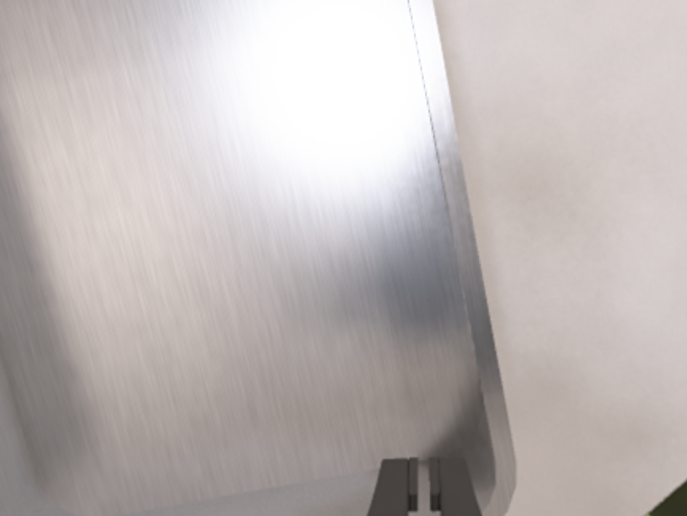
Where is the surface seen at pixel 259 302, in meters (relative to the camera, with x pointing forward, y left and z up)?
(0.197, 0.024, -0.013)

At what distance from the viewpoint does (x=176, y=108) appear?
0.188m

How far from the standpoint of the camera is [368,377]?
0.197 m

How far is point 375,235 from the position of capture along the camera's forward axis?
0.618 ft

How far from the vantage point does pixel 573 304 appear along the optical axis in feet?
0.617

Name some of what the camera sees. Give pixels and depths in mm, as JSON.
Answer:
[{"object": "tray", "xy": [130, 200], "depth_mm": 195}]

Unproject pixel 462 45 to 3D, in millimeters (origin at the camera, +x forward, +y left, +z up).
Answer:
(177, -34, 60)

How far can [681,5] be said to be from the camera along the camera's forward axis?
0.547 ft

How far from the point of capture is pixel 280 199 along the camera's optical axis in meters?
0.190

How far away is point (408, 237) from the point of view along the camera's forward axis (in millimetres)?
187

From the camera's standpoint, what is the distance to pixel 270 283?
19.5cm
